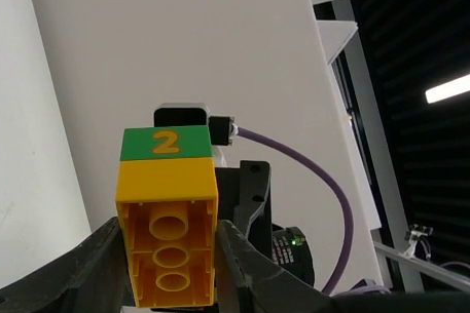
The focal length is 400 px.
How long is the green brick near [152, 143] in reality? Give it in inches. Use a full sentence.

The actual length of the green brick near [152, 143] is close to 1.2 inches.

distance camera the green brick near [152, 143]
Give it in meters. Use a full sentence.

From where the picture was taken, the green brick near [152, 143] is about 0.138 meters away.

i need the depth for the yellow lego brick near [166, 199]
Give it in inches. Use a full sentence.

In this image, the depth of the yellow lego brick near [166, 199] is roughly 4.8 inches.

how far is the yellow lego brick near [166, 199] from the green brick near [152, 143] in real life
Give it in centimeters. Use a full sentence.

The segment joining the green brick near [152, 143] and the yellow lego brick near [166, 199] has a length of 2.5 centimeters.

